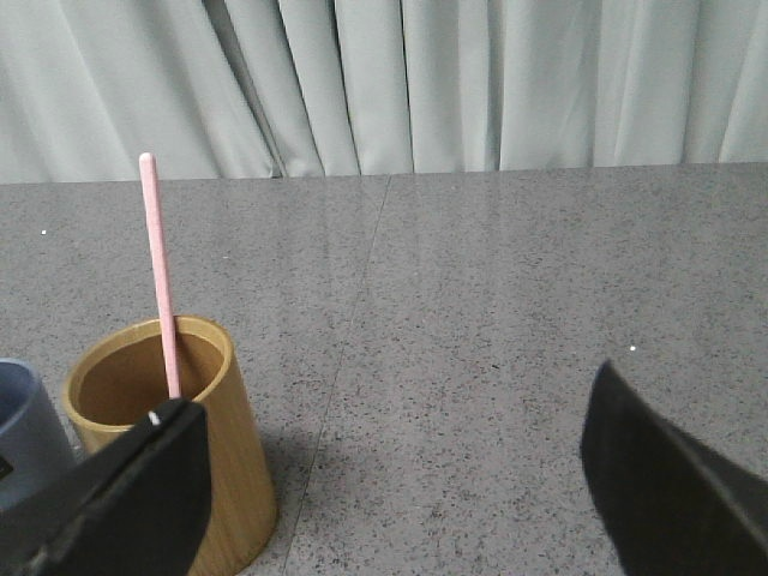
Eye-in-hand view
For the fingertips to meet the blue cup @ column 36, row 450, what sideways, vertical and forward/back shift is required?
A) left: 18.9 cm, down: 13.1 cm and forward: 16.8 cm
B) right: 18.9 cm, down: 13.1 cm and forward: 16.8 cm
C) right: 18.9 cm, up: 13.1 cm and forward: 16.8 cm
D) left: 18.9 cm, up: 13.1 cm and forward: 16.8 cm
A) left: 18.9 cm, down: 13.1 cm and forward: 16.8 cm

